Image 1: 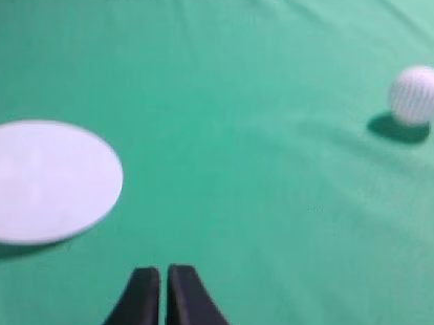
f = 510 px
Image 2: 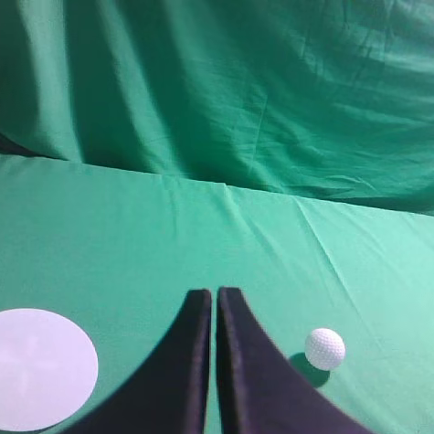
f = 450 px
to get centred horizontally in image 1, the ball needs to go left.
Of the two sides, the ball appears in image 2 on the right.
